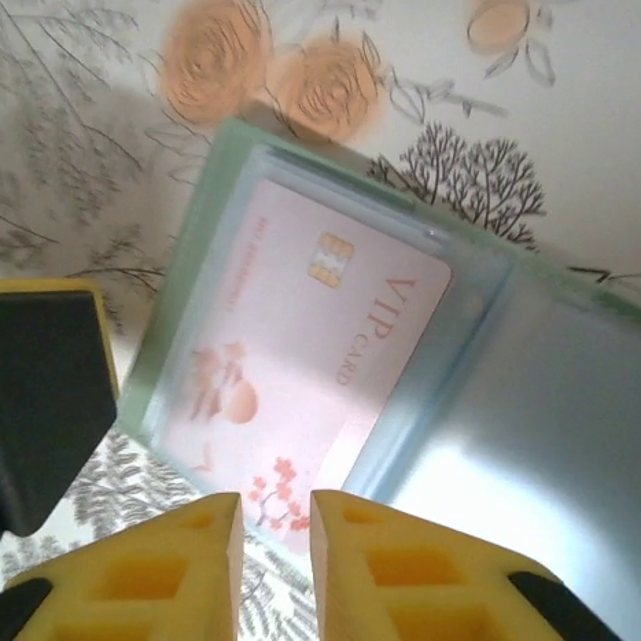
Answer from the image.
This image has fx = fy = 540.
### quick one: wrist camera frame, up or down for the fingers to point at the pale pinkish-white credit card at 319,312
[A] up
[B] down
[A]

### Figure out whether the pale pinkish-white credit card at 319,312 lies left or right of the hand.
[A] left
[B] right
[B]

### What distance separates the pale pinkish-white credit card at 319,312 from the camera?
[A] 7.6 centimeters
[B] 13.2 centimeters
[B]

